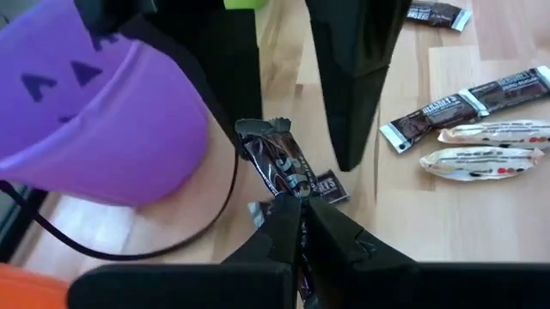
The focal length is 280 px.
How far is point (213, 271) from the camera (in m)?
0.035
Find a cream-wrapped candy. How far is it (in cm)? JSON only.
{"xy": [465, 163], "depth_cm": 20.6}
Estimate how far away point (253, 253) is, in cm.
6.2
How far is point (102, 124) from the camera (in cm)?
16.5
